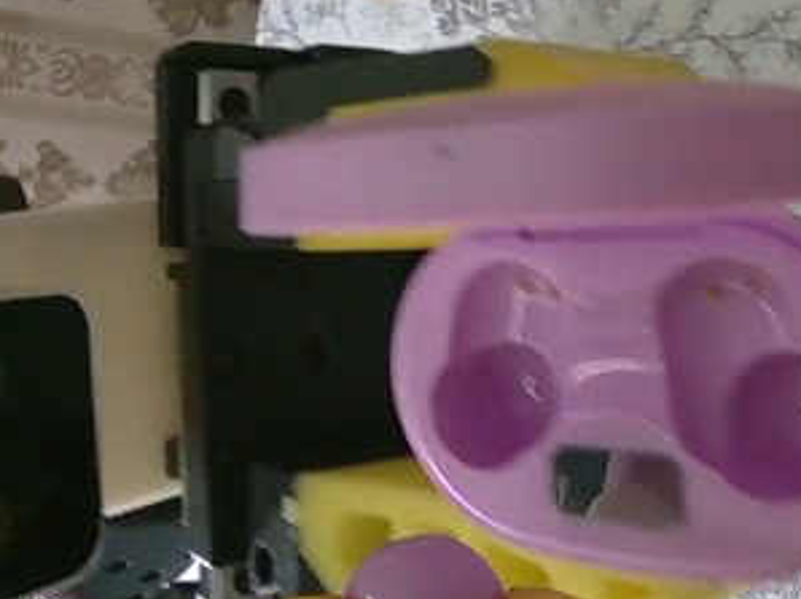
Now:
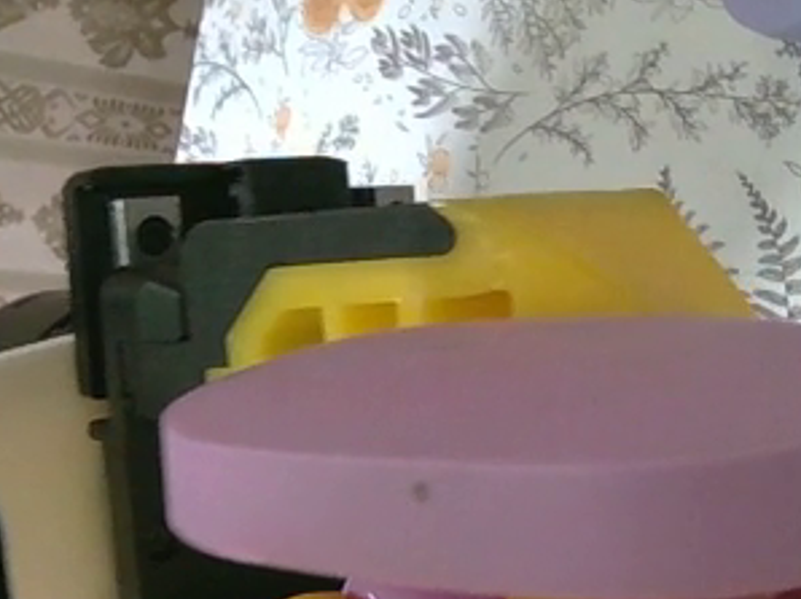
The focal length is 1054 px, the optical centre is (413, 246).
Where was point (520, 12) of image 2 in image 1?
out of view
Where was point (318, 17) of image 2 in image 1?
out of view
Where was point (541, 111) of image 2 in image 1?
hidden
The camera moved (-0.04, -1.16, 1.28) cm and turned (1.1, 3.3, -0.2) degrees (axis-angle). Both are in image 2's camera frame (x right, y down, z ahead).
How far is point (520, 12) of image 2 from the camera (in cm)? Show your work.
Match in image 1: out of view, so can't triangulate
Depth by eye ≈ 39.6 cm
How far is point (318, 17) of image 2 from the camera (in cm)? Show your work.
Match in image 1: out of view, so can't triangulate
Depth by eye ≈ 52.0 cm
